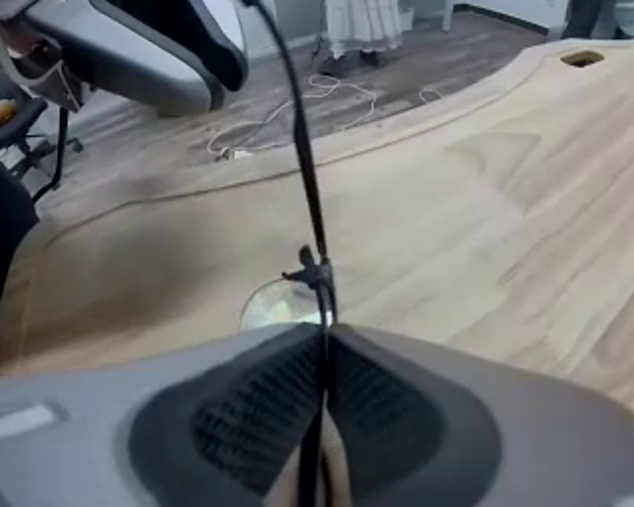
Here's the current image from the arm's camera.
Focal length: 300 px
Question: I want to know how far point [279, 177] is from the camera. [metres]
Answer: Depth: 0.212 m.

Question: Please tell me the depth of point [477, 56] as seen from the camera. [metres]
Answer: I'd estimate 1.943 m.

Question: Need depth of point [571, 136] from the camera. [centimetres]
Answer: The depth is 19.6 cm.

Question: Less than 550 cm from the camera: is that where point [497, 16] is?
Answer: yep

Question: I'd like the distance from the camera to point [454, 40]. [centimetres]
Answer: Around 216.4 cm.

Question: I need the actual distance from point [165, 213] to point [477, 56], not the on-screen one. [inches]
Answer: Around 108.9 in.

